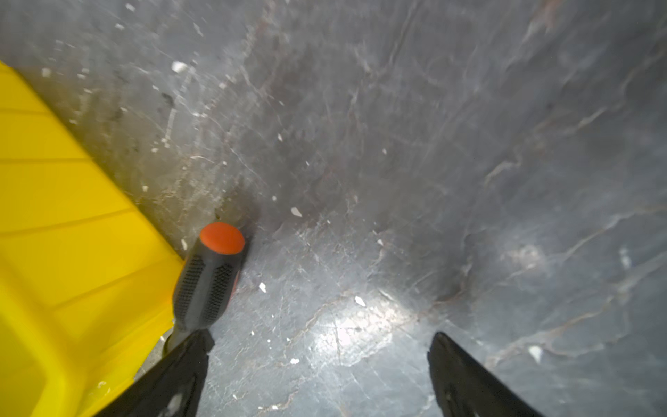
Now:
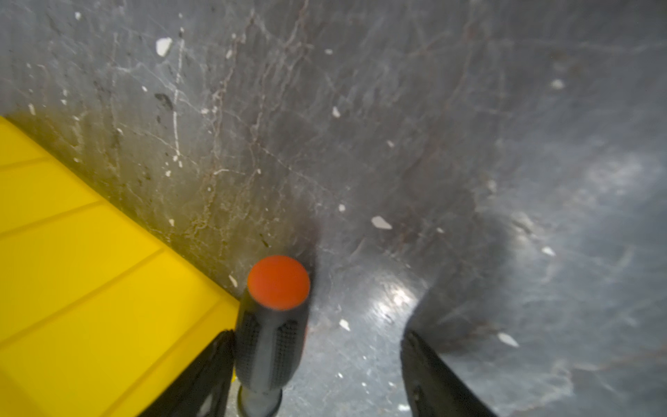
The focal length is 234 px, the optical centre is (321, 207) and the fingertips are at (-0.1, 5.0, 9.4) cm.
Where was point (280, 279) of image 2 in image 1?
[225, 234]
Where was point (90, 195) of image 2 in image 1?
[77, 152]
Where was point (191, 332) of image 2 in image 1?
[142, 269]
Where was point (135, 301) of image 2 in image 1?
[103, 235]
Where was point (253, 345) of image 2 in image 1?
[195, 280]
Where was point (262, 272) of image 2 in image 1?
[212, 228]
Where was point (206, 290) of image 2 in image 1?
[160, 247]
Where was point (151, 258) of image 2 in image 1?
[120, 213]
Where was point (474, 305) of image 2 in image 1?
[343, 275]
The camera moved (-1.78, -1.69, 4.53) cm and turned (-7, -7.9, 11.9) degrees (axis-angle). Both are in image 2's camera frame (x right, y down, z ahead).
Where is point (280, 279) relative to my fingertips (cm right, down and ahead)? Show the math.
Match in image 1: (225, 234)
Lens distortion: small
Corrected for the turn = (225, 234) rotated by (7, 7.9, -11.9) degrees = (266, 220)
Parallax in y = 220 - 279 = -59 px
Pixels from centre = 220 - 207 = 13 px
Depth = (focal length * move down - pixels from centre * move ahead) / parallax = (234 * (-1.69) - 13 * 4.53) / (-59) = (-395.46 - 58.89) / (-59) = -454.35 / (-59) = 7.7 cm
Right of the camera ~ -1.3 cm
Down from the camera ~ 2.2 cm
Offset = (right, down, depth) - fingertips = (-1.3, 2.2, 7.7) - (-0.1, 5.0, 9.4) = (-1.2, -2.8, -1.7) cm
Would the fingertips close on that exact spot? no
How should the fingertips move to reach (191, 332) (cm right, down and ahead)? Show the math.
Match in image 1: (142, 269)
Lens distortion: small
Corrected for the turn = (142, 269) rotated by (7, 7.9, -11.9) degrees = (204, 264)
Parallax in y = 264 - 332 = -68 px
Pixels from centre = 264 - 207 = 57 px
Depth = (focal length * move down - pixels from centre * move ahead) / parallax = (234 * (-1.69) - 57 * 4.53) / (-68) = (-395.46 - 258.21) / (-68) = -653.67 / (-68) = 9.6 cm
Right of the camera ~ -5.3 cm
Down from the camera ~ 4.8 cm
Offset = (right, down, depth) - fingertips = (-5.3, 4.8, 9.6) - (-0.1, 5.0, 9.4) = (-5.2, -0.2, 0.2) cm
Would the fingertips close on that exact spot? no
